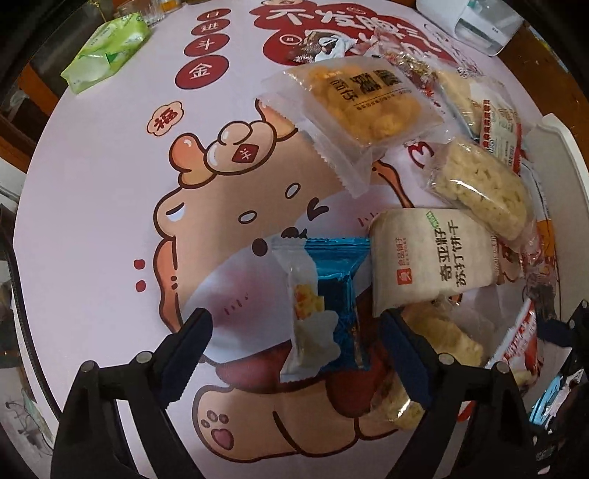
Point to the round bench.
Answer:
(92,206)

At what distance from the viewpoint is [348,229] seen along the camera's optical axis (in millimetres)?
136

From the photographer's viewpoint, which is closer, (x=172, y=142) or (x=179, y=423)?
(x=179, y=423)

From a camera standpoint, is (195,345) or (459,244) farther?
(459,244)

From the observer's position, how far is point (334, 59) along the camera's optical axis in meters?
0.117

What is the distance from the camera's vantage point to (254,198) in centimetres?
13.6

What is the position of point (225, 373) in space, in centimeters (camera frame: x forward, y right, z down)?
(11.7, -4.0, 7.4)

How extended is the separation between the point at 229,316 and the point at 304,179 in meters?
0.096

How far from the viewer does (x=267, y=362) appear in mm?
120

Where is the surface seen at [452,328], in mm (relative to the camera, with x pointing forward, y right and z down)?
(99, 91, 44)

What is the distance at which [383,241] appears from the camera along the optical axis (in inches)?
4.80

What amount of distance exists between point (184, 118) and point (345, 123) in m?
0.127

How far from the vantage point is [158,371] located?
0.209ft

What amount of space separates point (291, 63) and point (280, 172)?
0.427 feet

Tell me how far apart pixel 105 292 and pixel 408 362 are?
0.189 metres

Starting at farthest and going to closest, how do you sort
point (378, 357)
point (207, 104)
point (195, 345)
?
point (207, 104), point (378, 357), point (195, 345)

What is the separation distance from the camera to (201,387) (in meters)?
0.114

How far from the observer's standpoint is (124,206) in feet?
0.430
